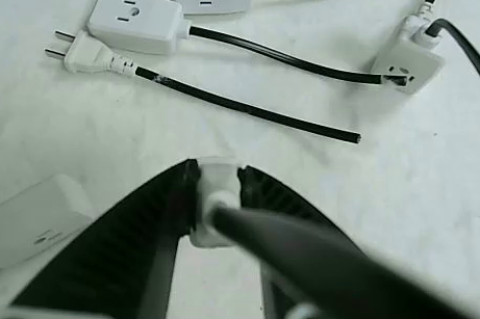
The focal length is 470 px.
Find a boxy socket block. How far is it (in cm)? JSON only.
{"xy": [136, 19], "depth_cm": 26.5}
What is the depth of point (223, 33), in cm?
28.9
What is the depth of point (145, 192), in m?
0.116
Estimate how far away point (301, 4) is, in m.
0.304
